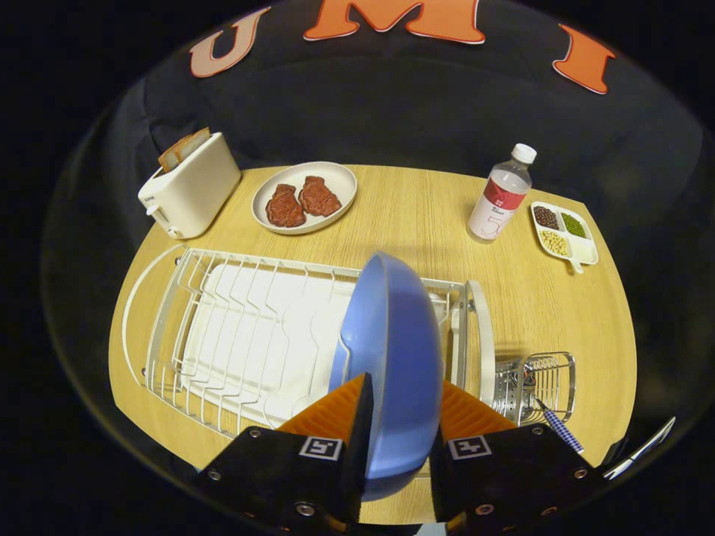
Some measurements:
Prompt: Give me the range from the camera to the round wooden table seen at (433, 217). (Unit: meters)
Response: around 0.391 meters

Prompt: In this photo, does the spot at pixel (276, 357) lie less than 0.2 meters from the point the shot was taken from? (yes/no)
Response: no

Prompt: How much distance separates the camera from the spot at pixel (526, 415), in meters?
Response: around 0.186 meters

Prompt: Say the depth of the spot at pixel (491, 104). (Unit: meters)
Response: around 0.318 meters

